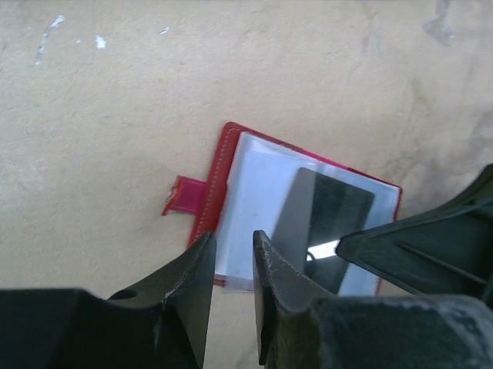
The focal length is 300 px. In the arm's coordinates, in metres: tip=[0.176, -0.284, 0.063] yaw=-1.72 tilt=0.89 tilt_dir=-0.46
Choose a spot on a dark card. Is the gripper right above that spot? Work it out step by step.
Dark card: pixel (323, 211)
Spot straight below the gripper: (211, 226)
Gap right in the image ≈ 0.081 m
Gap up in the image ≈ 0.007 m
Image right, in the arm's axes = (cos(yaw), sin(yaw)) = (cos(-1.72), sin(-1.72)) = (-0.149, -0.989)
Image up, in the arm's axes = (-sin(yaw), cos(yaw)) = (0.989, -0.149)
Move = gap right × image right + gap up × image up = 0.081 × (-0.149, -0.989) + 0.007 × (0.989, -0.149) = (-0.005, -0.081) m
Target = tip + move = (0.176, -0.284) + (-0.005, -0.081) = (0.171, -0.365) m
Distance to move = √((-0.005)² + (-0.081)²) = 0.081 m
Lined up (within 0.02 m)? 0.081 ≥ 0.02, so no
